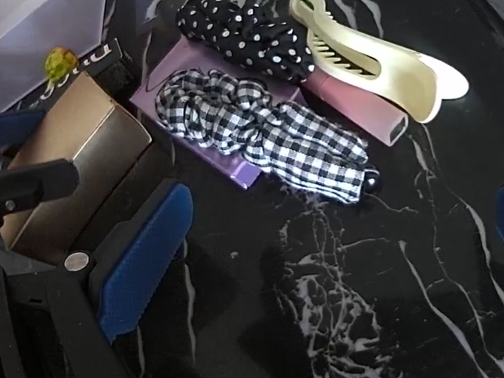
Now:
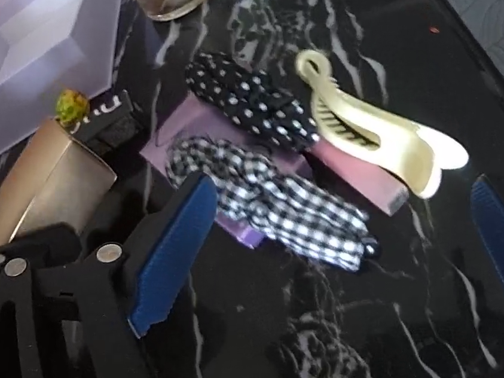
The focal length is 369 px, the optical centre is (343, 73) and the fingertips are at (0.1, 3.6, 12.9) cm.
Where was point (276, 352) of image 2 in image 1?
[274, 301]
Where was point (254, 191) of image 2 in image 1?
[248, 118]
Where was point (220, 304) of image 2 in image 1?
[213, 251]
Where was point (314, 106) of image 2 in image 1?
[309, 40]
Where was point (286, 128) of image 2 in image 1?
[280, 56]
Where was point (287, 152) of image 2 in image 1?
[282, 84]
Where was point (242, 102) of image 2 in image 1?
[235, 34]
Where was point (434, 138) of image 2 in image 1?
[433, 65]
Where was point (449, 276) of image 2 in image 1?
[456, 209]
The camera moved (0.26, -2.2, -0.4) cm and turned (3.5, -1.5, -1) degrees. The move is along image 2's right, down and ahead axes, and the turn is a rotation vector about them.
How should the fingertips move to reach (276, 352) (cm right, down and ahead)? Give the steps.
Same point in image 1: (274, 301)
Lens distortion: too large to triangulate
Estimated depth ≈ 12.1 cm
Right of the camera ≈ -2.8 cm
Down from the camera ≈ 11.7 cm
Offset = (right, down, depth) - fingertips = (-2.8, 11.7, 12.1) - (0.1, 3.6, 12.9) = (-2.9, 8.1, -0.8) cm
Would the fingertips close on that exact spot? no
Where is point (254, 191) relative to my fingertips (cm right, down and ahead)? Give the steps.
Same point in image 1: (248, 118)
Lens distortion: too large to triangulate
Estimated depth ≈ 13.8 cm
Right of the camera ≈ -3.5 cm
Down from the camera ≈ 4.7 cm
Offset = (right, down, depth) - fingertips = (-3.5, 4.7, 13.8) - (0.1, 3.6, 12.9) = (-3.6, 1.1, 0.9) cm
Would the fingertips close on that exact spot? maybe
